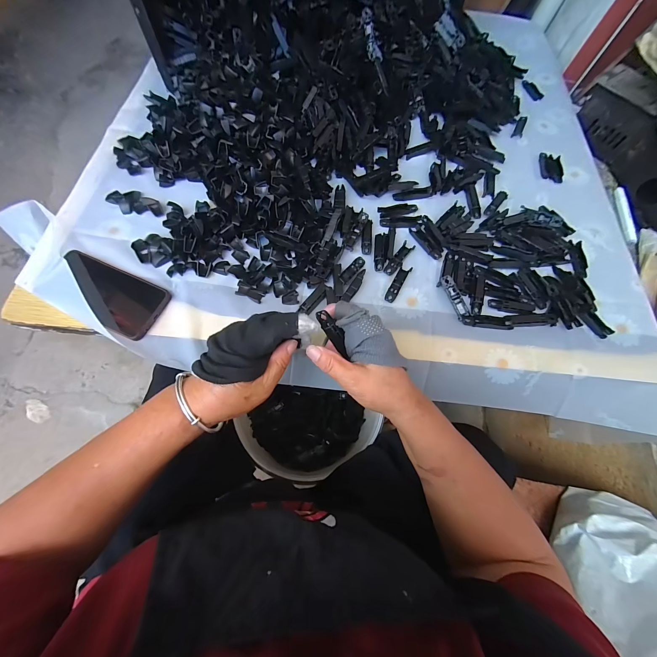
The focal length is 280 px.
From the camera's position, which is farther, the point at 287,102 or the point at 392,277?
the point at 287,102

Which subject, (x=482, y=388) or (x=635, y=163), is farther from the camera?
(x=635, y=163)

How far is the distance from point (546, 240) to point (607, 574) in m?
0.43

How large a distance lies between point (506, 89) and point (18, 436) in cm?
138.7

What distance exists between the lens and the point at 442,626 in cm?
18.5

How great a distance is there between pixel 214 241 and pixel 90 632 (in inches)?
15.43

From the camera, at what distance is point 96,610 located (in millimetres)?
171

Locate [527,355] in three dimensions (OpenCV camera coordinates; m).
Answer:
(0.258, 0.035, 0.370)

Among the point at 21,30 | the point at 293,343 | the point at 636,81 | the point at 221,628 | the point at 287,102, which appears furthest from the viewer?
the point at 21,30

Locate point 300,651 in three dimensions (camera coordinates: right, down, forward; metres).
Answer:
(-0.015, 0.180, 0.159)

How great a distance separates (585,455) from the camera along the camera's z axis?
1.739 feet

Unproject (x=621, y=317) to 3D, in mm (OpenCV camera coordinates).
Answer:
(406, -15, 394)

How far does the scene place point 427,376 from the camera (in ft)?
1.24

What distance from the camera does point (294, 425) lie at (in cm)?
59.2

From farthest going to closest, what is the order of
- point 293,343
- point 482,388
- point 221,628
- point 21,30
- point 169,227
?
point 21,30, point 169,227, point 482,388, point 293,343, point 221,628

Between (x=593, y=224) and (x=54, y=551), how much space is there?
762 mm

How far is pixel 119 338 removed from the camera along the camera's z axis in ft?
1.17

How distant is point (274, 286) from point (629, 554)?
543 mm

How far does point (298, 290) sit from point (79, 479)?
295 millimetres

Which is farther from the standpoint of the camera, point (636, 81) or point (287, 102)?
point (636, 81)

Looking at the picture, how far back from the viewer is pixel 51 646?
150 millimetres

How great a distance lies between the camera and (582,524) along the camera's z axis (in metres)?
0.37

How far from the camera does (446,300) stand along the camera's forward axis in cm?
39.7
